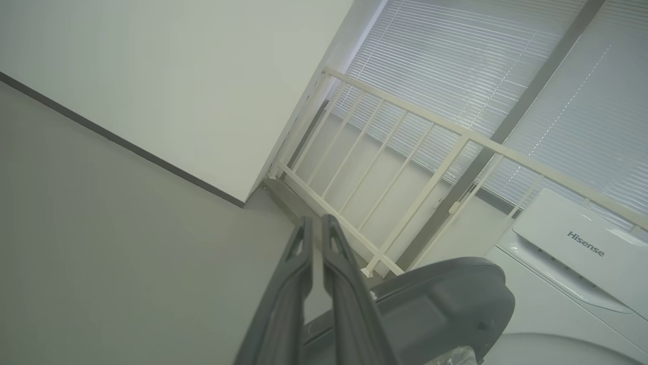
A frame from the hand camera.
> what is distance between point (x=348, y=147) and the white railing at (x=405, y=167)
About 0.37 meters.
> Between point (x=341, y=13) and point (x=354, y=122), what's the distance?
About 0.57 meters.
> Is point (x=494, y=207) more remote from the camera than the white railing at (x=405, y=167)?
No.
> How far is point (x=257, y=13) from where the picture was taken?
About 1.21 meters.
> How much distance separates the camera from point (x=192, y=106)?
About 1.31 meters.
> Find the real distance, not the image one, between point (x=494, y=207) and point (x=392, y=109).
About 0.75 meters.
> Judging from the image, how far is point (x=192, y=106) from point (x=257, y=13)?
About 0.58 meters.
